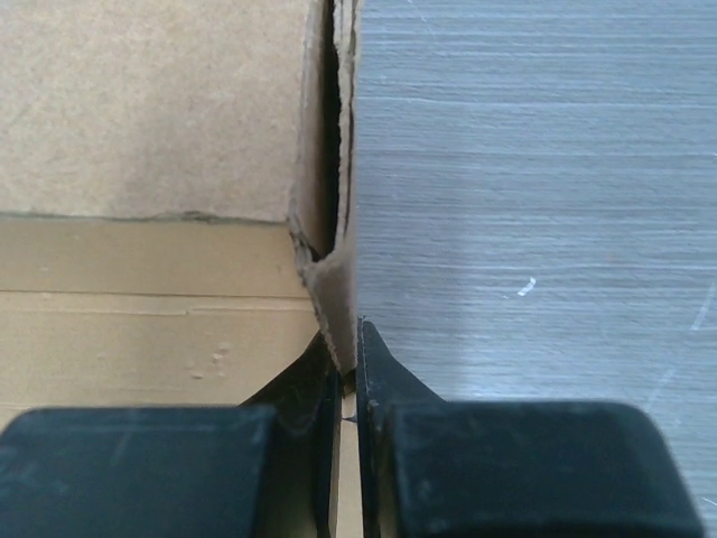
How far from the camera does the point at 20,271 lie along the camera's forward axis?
23.3 centimetres

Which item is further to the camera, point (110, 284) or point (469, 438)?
point (110, 284)

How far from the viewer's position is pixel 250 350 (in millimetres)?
232

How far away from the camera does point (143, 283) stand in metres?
0.237

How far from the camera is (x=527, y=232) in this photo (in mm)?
238

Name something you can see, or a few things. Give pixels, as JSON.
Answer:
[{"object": "folded wall", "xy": [334, 280]}]

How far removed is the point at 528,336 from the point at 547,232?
5.8 centimetres

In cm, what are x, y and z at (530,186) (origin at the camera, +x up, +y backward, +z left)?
(4.9, -24.3, -9.9)

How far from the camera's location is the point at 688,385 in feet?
0.728

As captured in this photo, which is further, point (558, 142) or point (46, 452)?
point (558, 142)

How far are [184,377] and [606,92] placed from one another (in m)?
0.286

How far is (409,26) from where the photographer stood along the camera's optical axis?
263 millimetres

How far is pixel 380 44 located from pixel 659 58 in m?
0.165

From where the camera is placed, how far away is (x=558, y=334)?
0.228 m

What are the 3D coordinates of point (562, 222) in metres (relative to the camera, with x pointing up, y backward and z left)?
(0.028, -0.239, -0.115)

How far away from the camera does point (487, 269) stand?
23.5cm

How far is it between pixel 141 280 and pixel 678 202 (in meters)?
0.297

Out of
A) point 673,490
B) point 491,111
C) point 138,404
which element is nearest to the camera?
point 673,490
